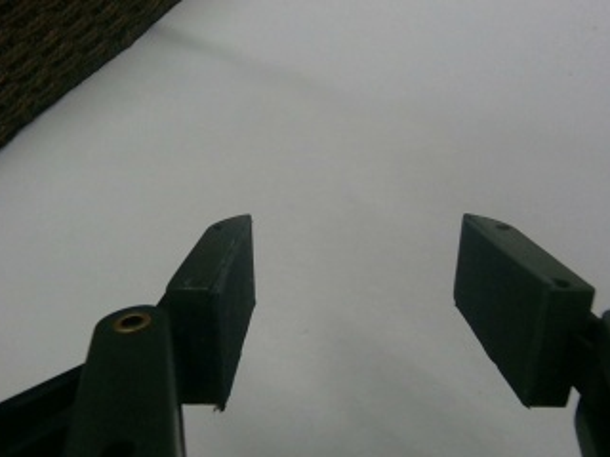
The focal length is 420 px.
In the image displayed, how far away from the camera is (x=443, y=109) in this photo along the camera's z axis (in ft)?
0.764

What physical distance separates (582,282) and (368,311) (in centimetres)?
12.4

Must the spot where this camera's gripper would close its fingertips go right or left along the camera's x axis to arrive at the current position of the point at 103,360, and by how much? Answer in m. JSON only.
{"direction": "left", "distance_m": 0.041}

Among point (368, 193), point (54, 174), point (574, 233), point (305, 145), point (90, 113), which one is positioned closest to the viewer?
point (574, 233)

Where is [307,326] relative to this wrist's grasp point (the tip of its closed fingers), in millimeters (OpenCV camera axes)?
(-11, 40, 82)

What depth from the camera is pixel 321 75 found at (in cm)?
27.2

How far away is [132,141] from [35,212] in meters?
0.079

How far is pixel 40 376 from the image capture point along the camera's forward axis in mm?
221

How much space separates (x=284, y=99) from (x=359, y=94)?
49 mm

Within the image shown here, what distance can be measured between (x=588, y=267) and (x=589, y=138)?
0.232 feet

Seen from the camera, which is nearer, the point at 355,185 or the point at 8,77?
the point at 355,185

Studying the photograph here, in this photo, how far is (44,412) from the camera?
0.064 meters

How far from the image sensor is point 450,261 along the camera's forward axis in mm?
190

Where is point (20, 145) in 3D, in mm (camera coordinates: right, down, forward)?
(-218, -64, 322)

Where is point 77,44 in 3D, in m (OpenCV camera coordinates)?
(-0.176, -0.143, 0.324)

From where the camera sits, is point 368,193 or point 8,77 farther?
point 8,77

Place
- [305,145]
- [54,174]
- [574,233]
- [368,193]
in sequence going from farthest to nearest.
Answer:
1. [54,174]
2. [305,145]
3. [368,193]
4. [574,233]

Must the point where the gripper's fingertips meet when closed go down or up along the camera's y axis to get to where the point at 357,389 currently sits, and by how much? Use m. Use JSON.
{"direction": "down", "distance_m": 0.062}

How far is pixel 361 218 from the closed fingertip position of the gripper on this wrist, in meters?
0.104

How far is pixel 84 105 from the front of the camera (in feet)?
1.068

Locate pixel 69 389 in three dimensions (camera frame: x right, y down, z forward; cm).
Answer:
(-3.7, 2.5, 6.6)

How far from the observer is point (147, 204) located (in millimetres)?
259

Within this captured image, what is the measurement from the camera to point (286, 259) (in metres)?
0.214

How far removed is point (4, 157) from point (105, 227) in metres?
0.133

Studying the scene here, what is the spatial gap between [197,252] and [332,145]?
16.7 centimetres

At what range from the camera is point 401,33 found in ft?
0.889

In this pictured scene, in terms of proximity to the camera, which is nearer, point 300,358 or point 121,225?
point 300,358
